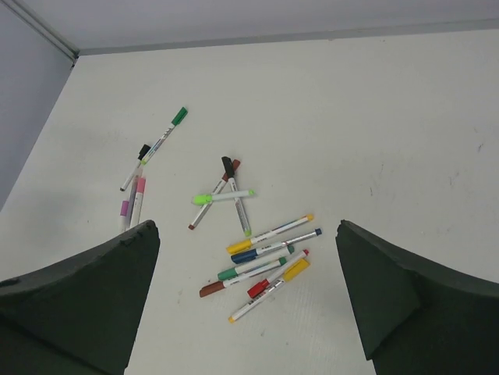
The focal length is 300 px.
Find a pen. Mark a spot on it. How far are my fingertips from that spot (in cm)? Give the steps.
Where the fingertips would meet: pixel (247, 225), depth: about 14.9 cm
Pen: pixel (302, 265), depth: about 42.5 cm
Forward = object depth - fingertip depth = 42.5 - 14.9 = 27.6 cm
Right of the fingertips: about 7.3 cm
Down from the fingertips: about 8.8 cm
Straight-line distance = sqrt(forward^2 + right^2 + down^2) = sqrt(27.6^2 + 7.3^2 + 8.8^2) = 29.9 cm
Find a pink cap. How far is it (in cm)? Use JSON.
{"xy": [141, 187], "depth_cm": 58.1}
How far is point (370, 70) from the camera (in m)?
0.504
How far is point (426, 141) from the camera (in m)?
0.432
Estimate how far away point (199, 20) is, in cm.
63.9
